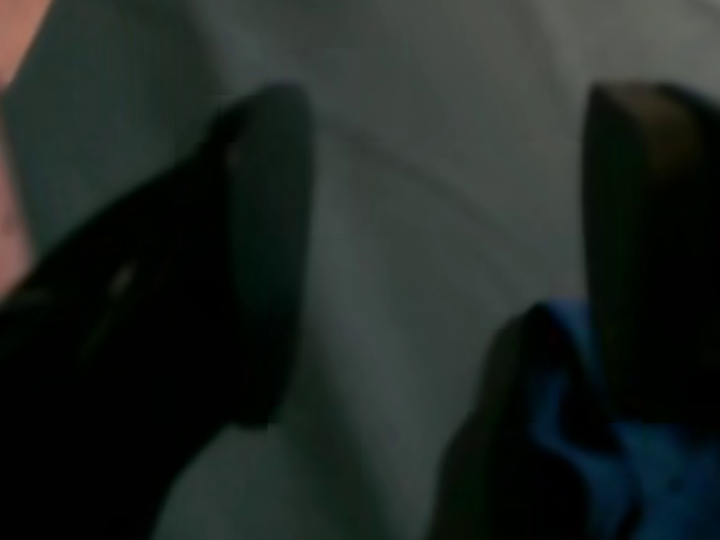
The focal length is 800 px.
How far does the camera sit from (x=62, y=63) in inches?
9.79

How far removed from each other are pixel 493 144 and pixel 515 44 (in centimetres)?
4.7

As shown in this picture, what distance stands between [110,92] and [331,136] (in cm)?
7.0

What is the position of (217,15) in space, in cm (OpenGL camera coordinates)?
(-4.6, 8.5, -26.8)

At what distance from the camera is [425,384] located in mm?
264

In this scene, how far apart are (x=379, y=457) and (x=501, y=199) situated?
0.334ft

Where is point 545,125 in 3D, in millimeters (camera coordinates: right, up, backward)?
(73, 57, -303)

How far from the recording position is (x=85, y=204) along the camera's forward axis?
0.242 meters

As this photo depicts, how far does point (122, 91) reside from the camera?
25.3cm

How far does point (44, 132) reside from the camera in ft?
0.797

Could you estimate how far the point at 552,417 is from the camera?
0.252m

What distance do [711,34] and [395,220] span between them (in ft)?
0.636

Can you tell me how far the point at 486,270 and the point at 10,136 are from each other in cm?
15.4

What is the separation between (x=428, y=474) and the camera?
10.14 inches

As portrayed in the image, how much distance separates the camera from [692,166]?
81 millimetres

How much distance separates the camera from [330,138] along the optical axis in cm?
27.2

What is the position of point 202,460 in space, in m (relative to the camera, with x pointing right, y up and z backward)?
(-0.043, -0.054, -0.240)

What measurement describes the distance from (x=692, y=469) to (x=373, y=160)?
15.9 cm
